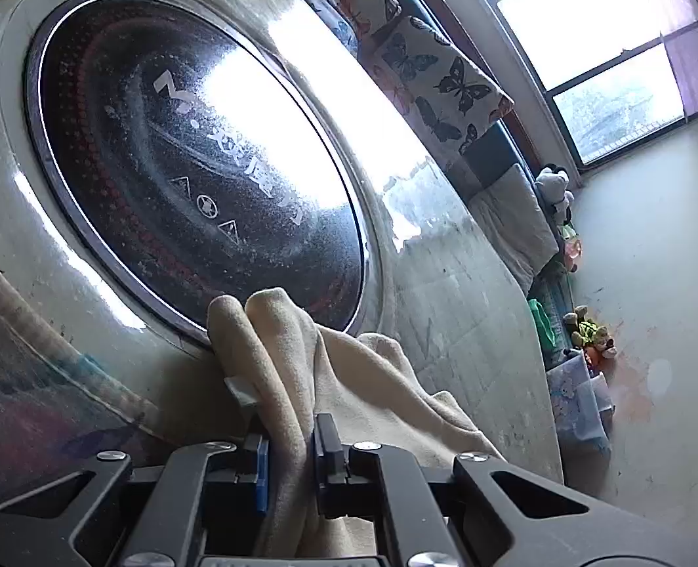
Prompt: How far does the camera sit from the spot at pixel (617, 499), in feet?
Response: I'd say 6.1 feet.

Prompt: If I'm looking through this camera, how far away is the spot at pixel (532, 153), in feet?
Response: I'd say 8.5 feet.

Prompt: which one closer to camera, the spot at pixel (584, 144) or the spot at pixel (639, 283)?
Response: The spot at pixel (639, 283) is closer.

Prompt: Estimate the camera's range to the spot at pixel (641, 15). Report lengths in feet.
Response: Roughly 7.7 feet.

